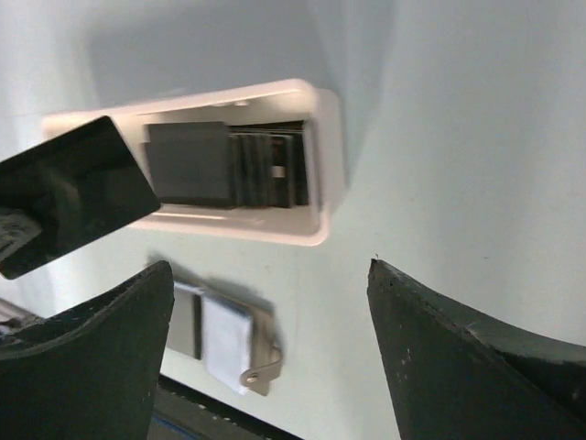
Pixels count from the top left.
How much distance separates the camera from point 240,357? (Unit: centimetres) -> 37.1 cm
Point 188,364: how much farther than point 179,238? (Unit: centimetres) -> 6.0 cm
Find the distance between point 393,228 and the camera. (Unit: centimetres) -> 28.3 cm
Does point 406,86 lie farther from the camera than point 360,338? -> No
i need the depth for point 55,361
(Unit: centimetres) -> 6.6 cm
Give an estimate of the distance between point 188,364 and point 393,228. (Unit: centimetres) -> 29.7 cm
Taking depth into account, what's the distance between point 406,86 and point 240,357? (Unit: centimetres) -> 27.3 cm
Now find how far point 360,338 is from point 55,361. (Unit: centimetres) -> 28.6 cm
